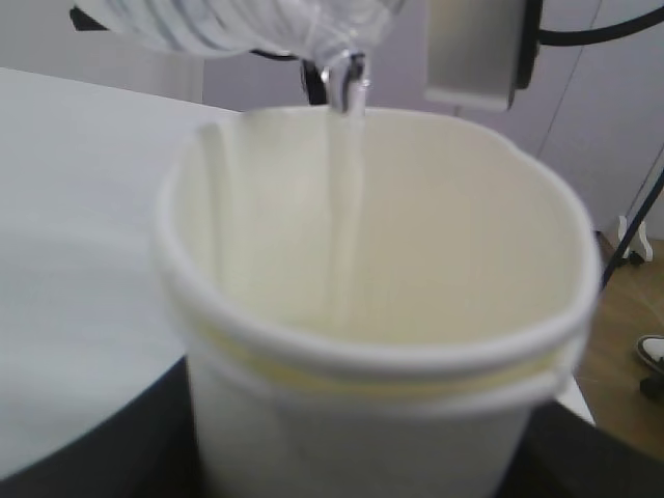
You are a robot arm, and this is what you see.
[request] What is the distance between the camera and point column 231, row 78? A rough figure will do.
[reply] About 158 centimetres.
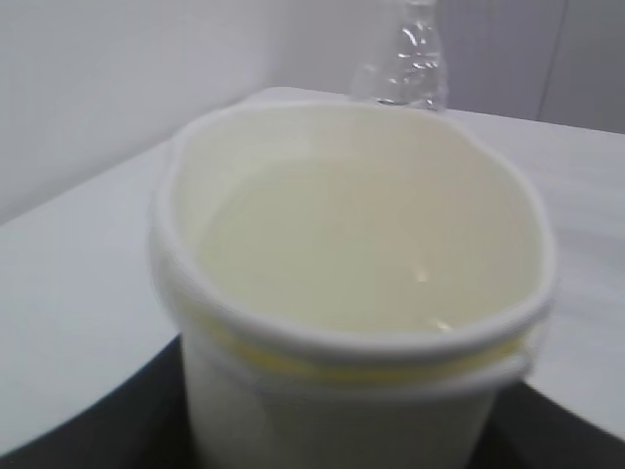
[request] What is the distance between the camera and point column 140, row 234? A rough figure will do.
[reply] About 34 centimetres.
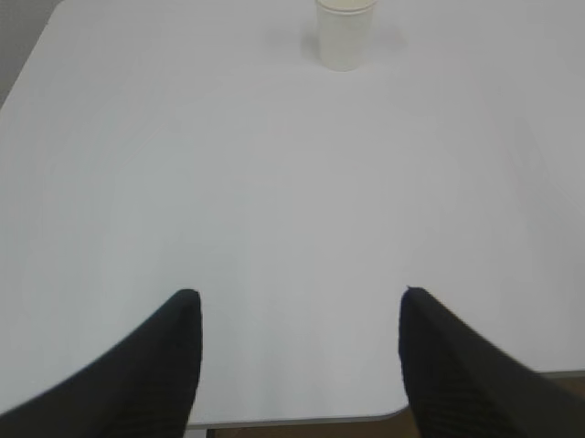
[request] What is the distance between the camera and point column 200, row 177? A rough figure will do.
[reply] About 45 centimetres.
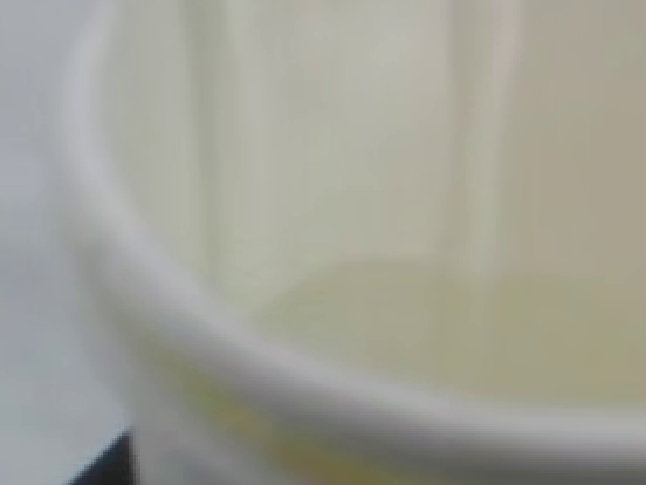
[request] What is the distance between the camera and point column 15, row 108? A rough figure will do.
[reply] About 32 centimetres.
